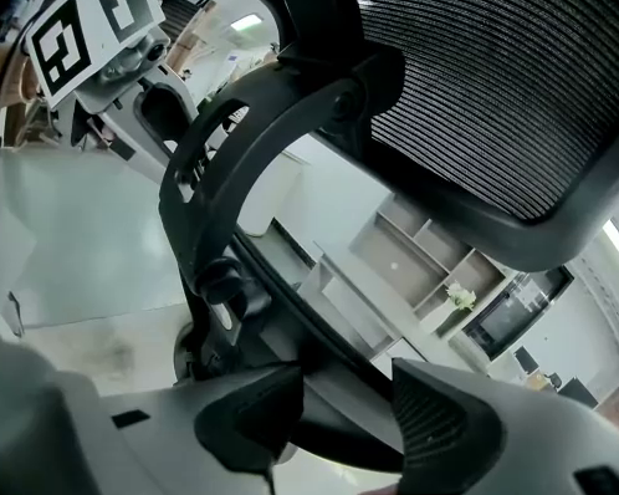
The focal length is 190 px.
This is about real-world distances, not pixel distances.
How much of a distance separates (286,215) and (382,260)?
101.9 cm

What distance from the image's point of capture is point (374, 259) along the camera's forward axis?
1.28 metres

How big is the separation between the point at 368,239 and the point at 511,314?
384.8 cm

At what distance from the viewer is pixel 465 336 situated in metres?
2.82

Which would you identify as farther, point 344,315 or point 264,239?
point 264,239

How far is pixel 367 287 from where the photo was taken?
0.97 m

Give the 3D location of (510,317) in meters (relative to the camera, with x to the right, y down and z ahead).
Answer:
(3.919, 1.301, 2.259)

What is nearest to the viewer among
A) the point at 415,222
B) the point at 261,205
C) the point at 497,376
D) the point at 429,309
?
the point at 429,309

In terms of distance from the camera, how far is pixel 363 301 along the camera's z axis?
0.90 metres

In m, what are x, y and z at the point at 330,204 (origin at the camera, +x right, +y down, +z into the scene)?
(0.158, -0.344, 1.491)

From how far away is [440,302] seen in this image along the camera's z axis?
0.87 metres

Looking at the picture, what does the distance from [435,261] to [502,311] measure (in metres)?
3.52

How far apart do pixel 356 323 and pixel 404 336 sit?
1.712ft

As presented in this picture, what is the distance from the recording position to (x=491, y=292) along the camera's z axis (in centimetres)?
76.0

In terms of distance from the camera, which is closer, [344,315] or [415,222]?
[415,222]

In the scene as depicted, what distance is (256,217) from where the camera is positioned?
1.59m

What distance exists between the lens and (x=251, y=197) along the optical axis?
1.52 metres

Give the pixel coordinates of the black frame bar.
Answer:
(280, 290)
